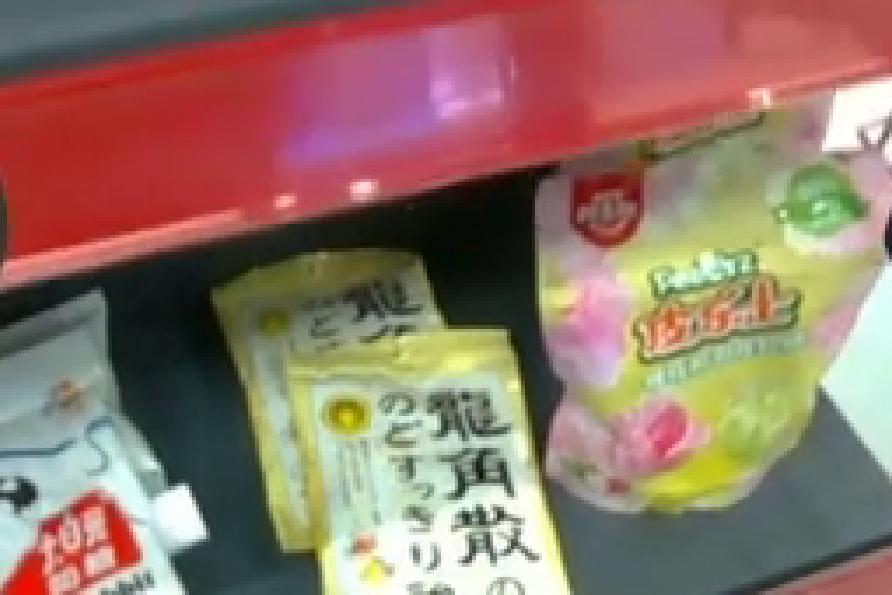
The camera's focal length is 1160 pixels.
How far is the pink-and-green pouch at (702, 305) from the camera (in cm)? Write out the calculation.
Actual size ≈ 15.9 cm
Endpoints: (541, 316), (865, 295)
Size in the image = √((865 − 541)² + (316 − 295)²) = 325 px
Distance from the camera = focal length × actual size / size in the image = 1160 × 15.9 / 325 = 56.8 cm
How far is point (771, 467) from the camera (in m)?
0.640
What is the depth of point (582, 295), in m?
0.540
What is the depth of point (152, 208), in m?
0.241
